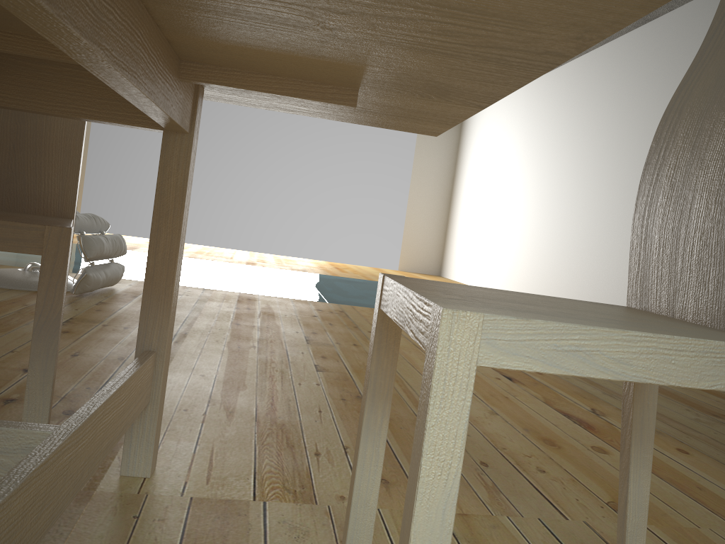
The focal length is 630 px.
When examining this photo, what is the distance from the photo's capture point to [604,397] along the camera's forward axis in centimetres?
240

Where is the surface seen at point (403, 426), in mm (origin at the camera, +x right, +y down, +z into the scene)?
(109, 461, 1673)

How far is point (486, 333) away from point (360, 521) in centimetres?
51

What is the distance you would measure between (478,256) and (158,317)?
712cm

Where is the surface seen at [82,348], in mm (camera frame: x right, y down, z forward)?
(-910, 308, 2039)

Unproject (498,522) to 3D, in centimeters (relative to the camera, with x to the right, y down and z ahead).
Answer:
(25, 50, 116)

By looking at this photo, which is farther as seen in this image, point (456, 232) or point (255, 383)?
point (456, 232)

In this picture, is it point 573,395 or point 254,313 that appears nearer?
point 573,395

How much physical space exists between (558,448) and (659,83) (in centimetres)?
393

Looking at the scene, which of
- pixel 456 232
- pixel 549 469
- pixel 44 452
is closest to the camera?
pixel 44 452

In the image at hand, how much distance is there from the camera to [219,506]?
1071 mm

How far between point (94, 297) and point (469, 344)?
2895 millimetres

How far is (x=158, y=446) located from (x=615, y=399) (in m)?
1.81

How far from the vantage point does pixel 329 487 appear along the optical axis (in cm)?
121

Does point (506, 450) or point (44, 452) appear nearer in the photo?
point (44, 452)

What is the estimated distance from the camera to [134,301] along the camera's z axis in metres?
3.14

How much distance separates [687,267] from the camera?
85 centimetres

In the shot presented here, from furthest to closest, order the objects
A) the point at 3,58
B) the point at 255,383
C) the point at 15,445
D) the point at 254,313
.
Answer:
the point at 254,313 → the point at 255,383 → the point at 3,58 → the point at 15,445

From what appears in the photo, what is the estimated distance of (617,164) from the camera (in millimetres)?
5138

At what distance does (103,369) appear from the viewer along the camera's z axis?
182 centimetres

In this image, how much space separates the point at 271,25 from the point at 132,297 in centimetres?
278

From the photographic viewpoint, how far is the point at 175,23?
2.54ft

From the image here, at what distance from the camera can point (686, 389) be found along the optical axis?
9.15 ft
